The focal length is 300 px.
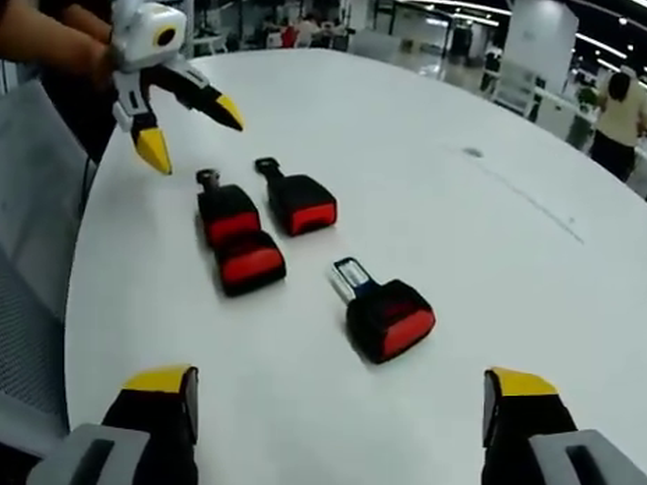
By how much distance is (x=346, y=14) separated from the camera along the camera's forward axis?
495.5cm

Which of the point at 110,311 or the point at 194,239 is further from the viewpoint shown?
the point at 194,239

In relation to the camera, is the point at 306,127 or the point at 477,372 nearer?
the point at 477,372

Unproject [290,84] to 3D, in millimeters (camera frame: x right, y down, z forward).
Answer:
(-96, -453, 762)

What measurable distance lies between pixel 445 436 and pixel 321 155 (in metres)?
0.371

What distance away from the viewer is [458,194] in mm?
361

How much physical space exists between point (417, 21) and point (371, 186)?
6420 millimetres

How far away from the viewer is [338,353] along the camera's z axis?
0.196 m

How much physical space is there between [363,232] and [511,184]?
0.979 feet

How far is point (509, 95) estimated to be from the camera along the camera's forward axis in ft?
8.089

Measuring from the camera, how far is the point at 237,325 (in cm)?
20.6

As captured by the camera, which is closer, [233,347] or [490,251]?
[233,347]

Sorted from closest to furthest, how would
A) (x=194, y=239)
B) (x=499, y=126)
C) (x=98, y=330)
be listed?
(x=98, y=330) → (x=194, y=239) → (x=499, y=126)

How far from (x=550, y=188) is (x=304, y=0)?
22.604 ft

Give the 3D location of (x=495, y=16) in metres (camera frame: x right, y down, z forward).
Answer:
(3.326, -4.346, 3.720)

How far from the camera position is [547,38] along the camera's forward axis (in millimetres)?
2832

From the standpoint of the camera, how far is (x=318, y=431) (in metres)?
0.154

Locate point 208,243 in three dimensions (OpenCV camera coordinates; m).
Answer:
(-0.103, 0.001, 0.253)

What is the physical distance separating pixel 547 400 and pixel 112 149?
61.7 cm

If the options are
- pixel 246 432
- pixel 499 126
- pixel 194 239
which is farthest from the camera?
pixel 499 126

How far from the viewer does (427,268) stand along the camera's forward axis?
26.0cm

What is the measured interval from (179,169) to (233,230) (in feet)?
0.630

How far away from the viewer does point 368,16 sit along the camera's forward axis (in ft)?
15.996
